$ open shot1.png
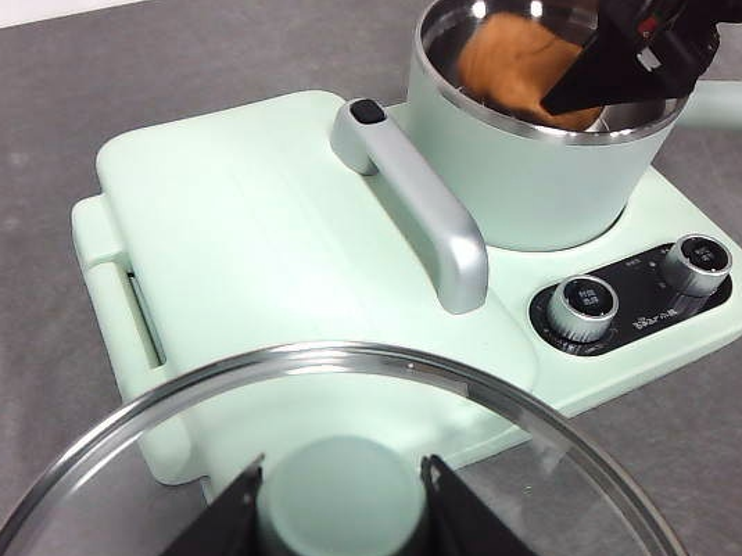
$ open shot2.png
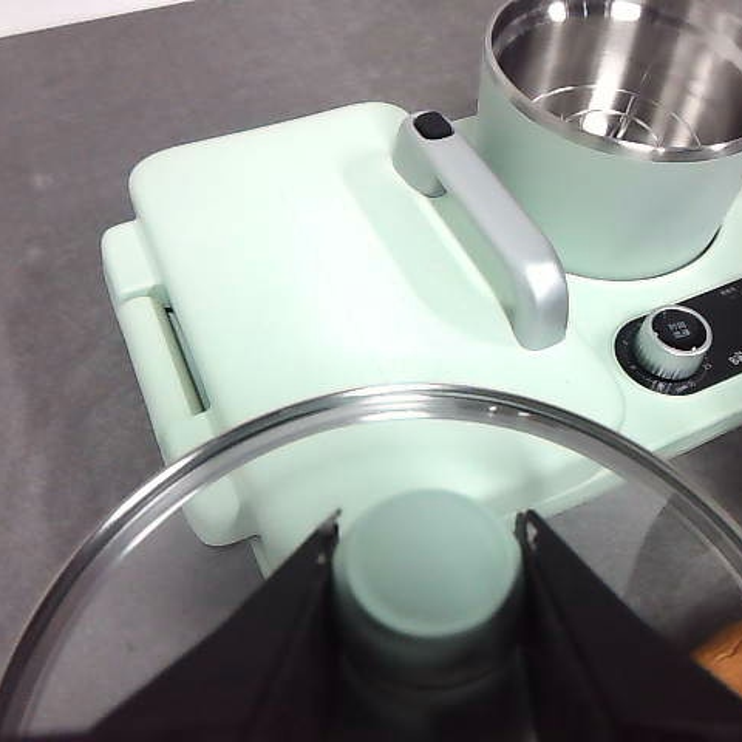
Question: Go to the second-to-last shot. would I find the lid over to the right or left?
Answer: Right

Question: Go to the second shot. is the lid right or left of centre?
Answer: Left

